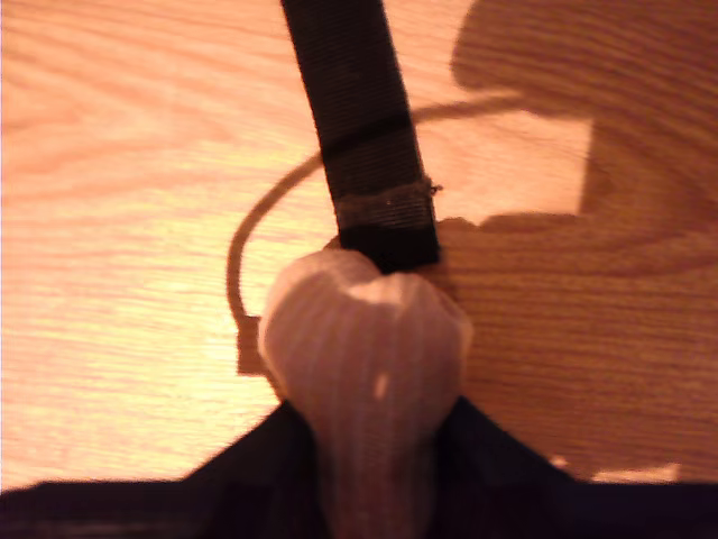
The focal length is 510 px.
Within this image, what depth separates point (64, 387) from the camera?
16.3 cm

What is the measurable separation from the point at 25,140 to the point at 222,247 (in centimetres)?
6.9

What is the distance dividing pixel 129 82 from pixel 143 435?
108 mm

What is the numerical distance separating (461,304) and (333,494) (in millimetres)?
72

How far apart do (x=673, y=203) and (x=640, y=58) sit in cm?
3.9

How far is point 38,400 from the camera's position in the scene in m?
0.16

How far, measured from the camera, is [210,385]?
0.517 ft

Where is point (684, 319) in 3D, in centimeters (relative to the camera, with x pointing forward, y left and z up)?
(14.1, -8.8, -1.3)

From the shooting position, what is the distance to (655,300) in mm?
142

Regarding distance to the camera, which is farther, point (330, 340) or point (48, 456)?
point (48, 456)

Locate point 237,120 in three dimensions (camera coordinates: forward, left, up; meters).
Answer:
(0.147, 0.037, 0.044)

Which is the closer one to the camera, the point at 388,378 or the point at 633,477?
the point at 388,378

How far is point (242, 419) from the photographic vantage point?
158 mm

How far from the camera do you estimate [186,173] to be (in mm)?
151

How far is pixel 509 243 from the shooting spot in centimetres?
14.4

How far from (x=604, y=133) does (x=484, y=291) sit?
53 mm

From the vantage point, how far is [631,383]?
0.14 meters

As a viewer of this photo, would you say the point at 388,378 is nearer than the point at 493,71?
Yes

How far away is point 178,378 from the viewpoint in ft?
0.52

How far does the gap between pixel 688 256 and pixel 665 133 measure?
1.34 inches

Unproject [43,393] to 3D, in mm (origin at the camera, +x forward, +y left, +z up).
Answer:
(164, 104, -39)
